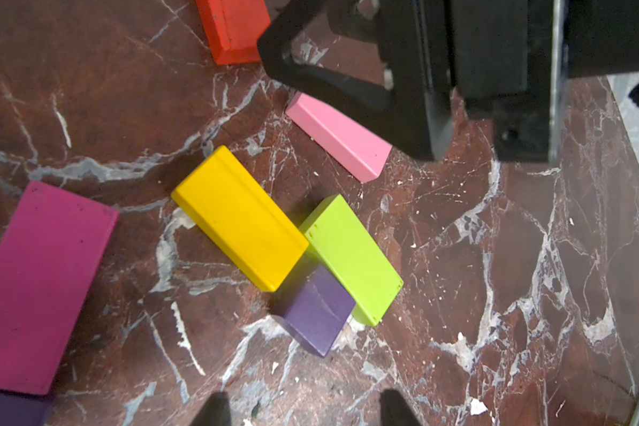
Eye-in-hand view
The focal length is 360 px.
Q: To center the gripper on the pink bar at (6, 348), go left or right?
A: Left, as far as I can tell.
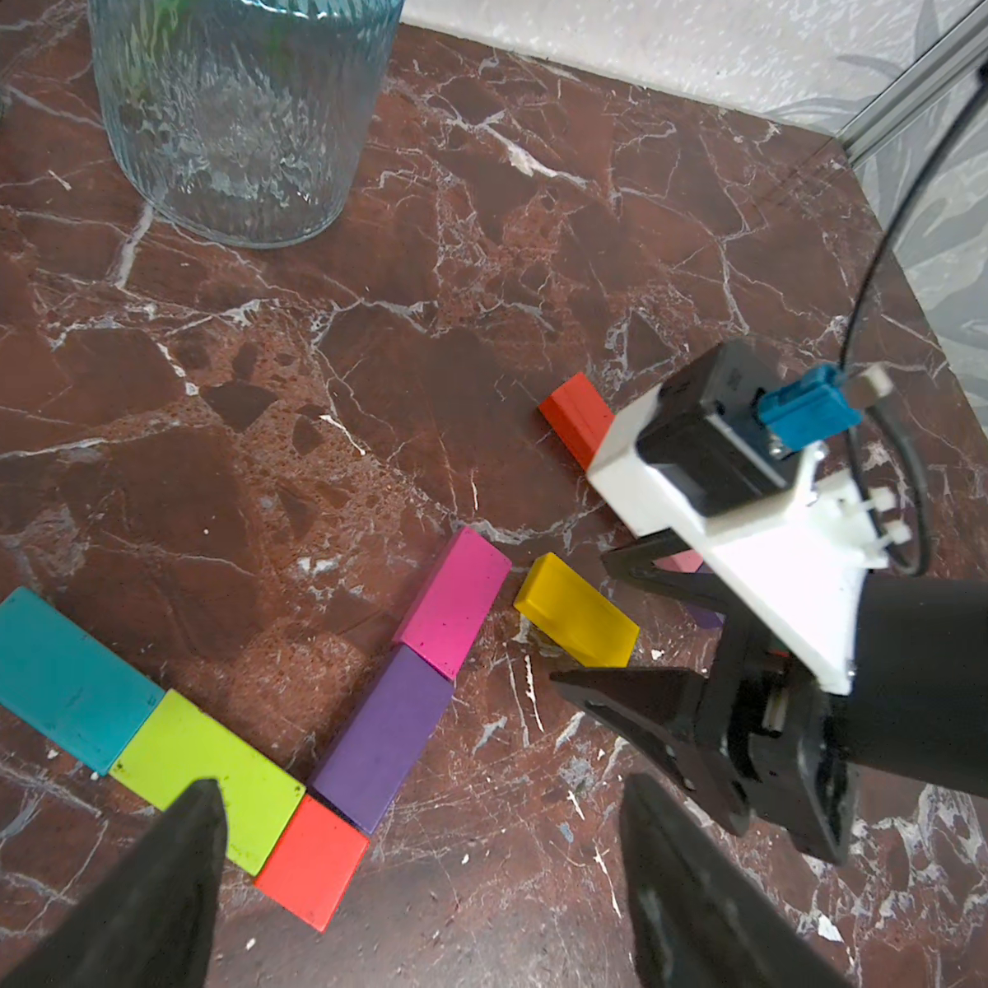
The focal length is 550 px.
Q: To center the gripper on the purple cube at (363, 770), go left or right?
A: Left, as far as I can tell.
